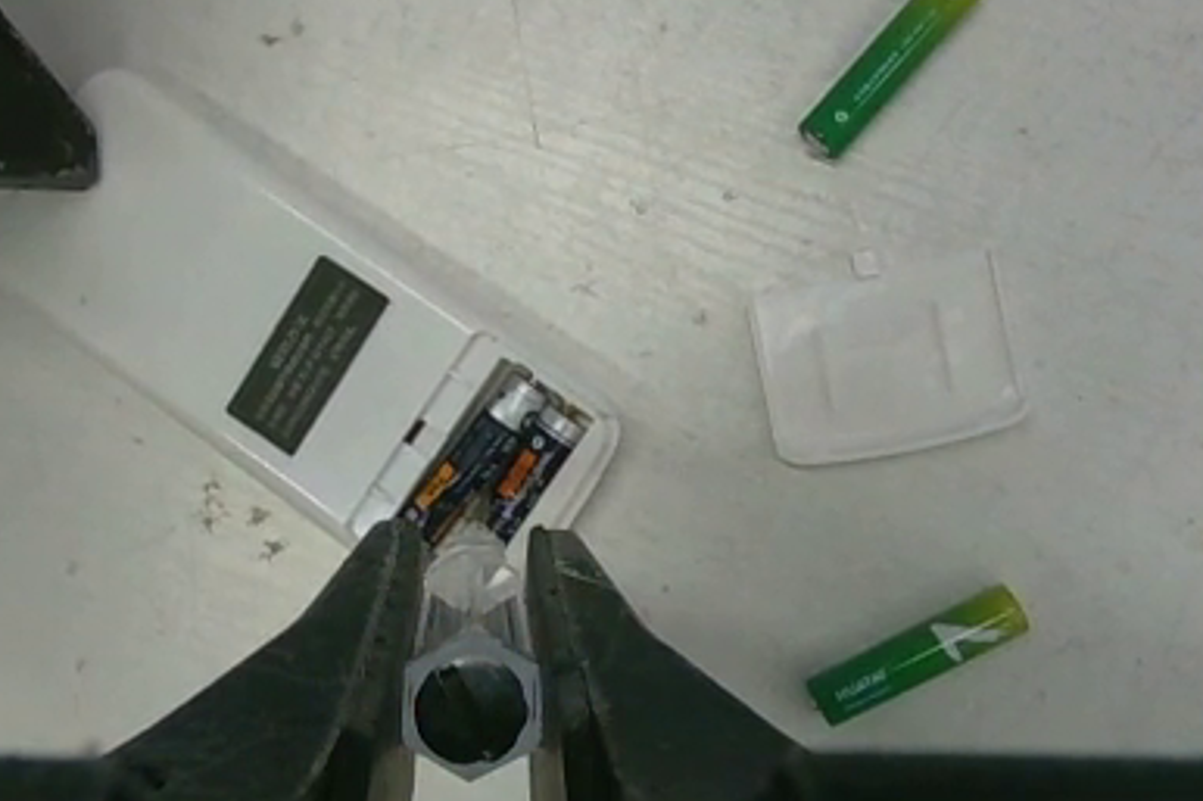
Q: Which way, right or left, should the flat white cover at (883,359) be pushed, as seen from the camera, to bring it to the middle of the picture?
A: left
Q: Suppose two copies of the white remote control slid sideways at the same speed in opposite directions. Which way, right or left, is the one that exits the photo last going?
A: right
Q: Which way should the flat white cover at (883,359) slide to reach the nearer side edge of the photo, left or right?
A: right
